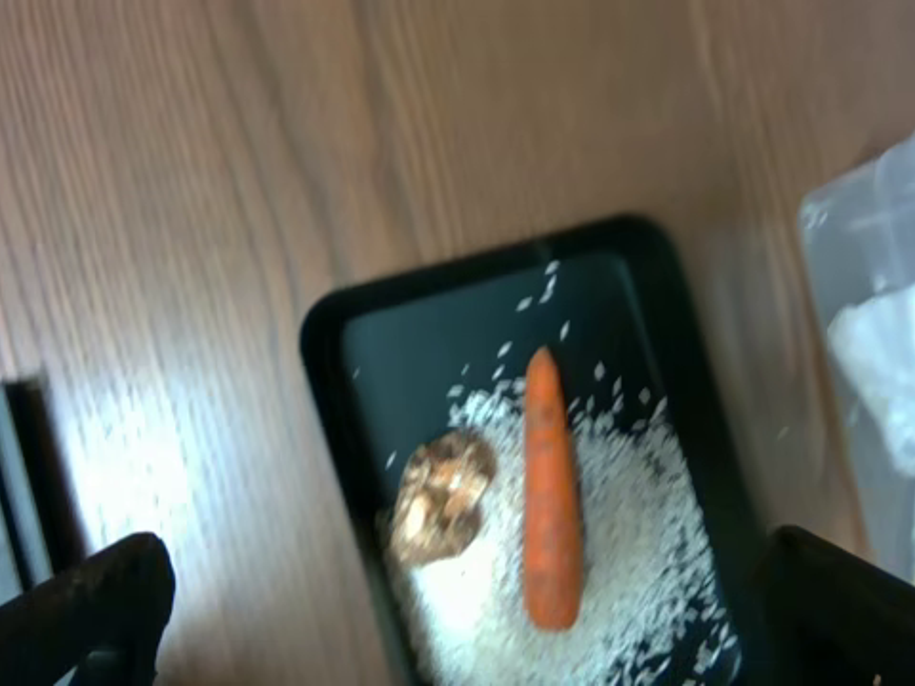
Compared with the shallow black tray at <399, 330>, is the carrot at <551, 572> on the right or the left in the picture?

Right.

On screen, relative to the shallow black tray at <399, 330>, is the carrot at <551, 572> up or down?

Down.

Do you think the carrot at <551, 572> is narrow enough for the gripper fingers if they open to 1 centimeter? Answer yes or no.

No.

